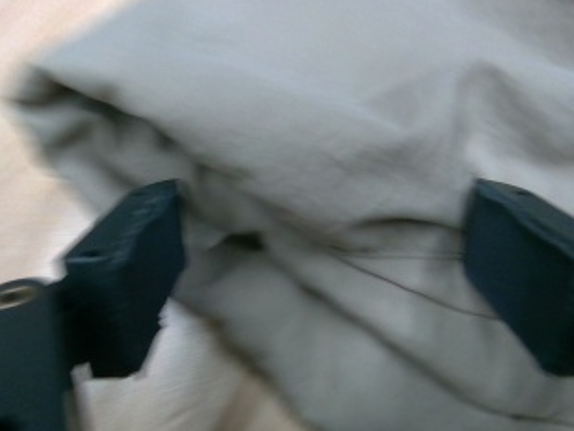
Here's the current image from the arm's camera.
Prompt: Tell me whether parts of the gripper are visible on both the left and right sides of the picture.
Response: Yes, on both sides.

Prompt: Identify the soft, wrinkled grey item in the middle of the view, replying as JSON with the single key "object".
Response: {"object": "cloth"}

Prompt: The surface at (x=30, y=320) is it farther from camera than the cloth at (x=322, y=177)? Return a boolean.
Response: False

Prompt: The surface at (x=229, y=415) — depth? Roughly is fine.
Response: 10 centimetres.

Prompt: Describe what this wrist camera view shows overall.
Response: A crumpled grey cloth with folds and seams fills most of the view, lying on a pale, cream-coloured surface. Dark gripper fingers reach in from the left and right edges. The picture is somewhat blurry.

